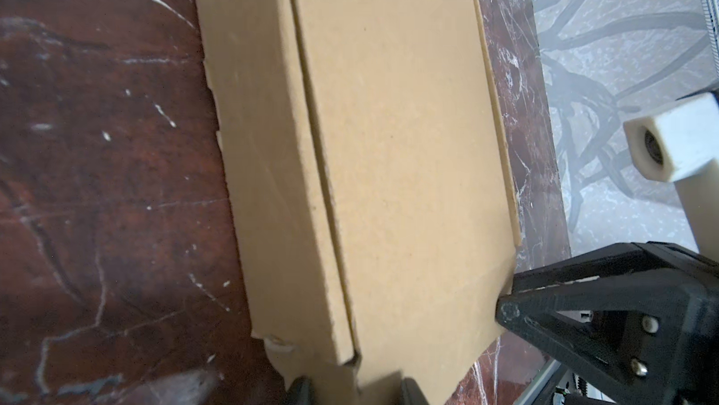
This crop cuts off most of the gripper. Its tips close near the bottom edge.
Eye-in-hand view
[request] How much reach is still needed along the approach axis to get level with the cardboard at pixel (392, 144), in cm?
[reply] Roughly 4.6 centimeters.
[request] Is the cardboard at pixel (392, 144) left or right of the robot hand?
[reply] right
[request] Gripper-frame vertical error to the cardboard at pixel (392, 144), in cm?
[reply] 6.3 centimeters up.
